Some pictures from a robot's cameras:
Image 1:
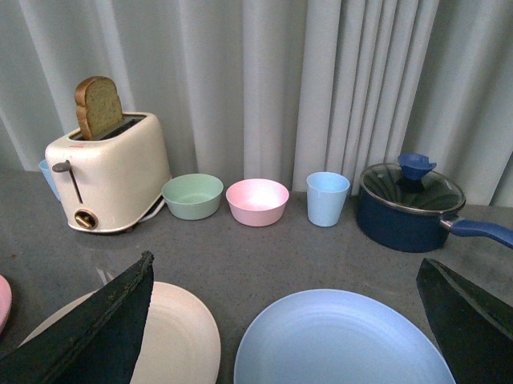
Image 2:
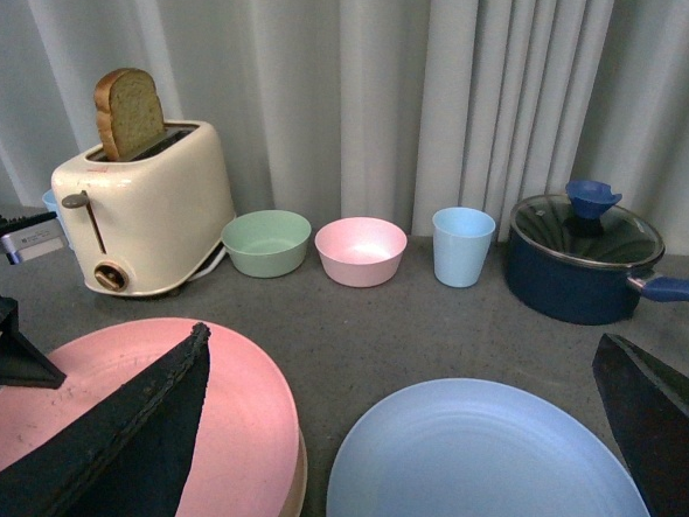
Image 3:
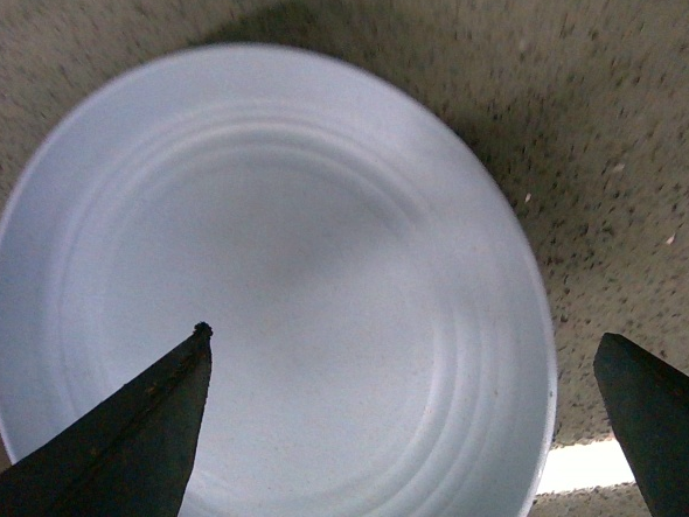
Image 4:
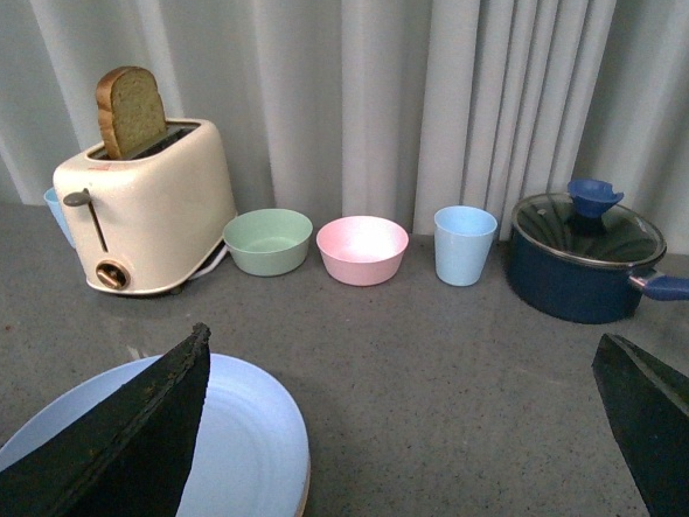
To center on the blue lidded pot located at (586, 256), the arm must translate right.
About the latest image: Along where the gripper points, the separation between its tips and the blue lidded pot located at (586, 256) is 33 cm.
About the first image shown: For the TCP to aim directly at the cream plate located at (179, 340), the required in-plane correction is 10 cm to the left and 26 cm down.
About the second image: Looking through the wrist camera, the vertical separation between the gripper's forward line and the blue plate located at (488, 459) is 27 cm down.
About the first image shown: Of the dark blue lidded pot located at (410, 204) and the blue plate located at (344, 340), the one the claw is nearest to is the blue plate.
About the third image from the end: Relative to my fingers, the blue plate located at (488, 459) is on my right.
